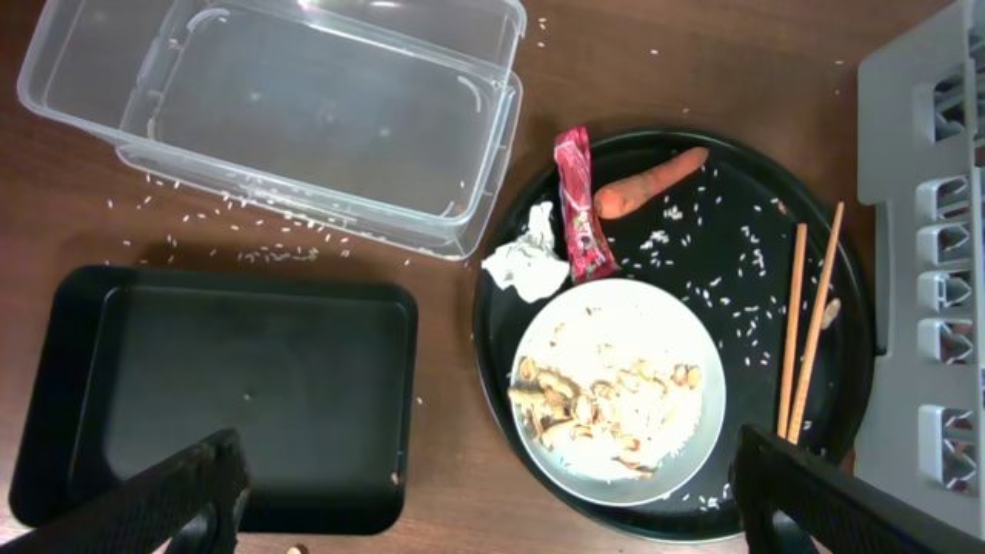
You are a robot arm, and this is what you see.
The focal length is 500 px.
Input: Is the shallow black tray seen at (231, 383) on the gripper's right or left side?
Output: left
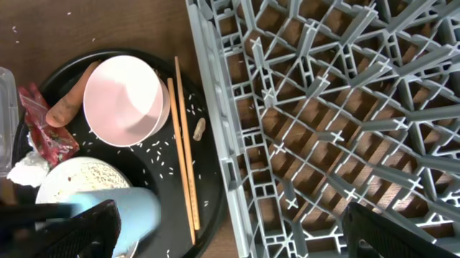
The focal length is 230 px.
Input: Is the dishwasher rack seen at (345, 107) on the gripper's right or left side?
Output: right
